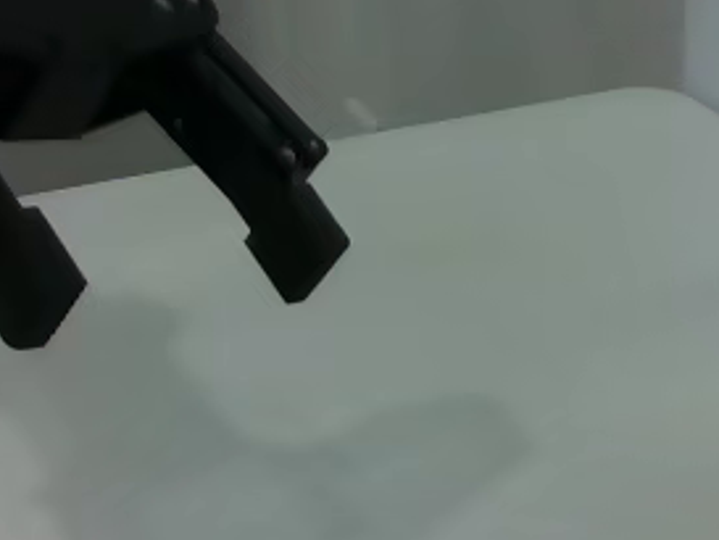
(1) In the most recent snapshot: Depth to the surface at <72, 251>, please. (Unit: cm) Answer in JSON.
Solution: {"result_cm": 70.0}
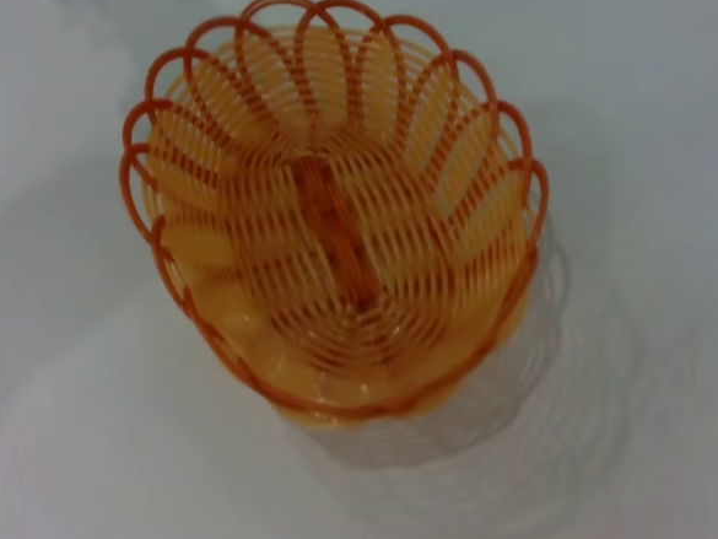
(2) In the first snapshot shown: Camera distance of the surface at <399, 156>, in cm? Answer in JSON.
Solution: {"result_cm": 78.8}
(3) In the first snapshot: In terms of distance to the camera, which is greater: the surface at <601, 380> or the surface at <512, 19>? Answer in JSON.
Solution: {"result": "surface at <512, 19>"}
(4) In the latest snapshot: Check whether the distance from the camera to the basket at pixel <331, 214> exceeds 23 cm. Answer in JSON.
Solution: {"result": true}
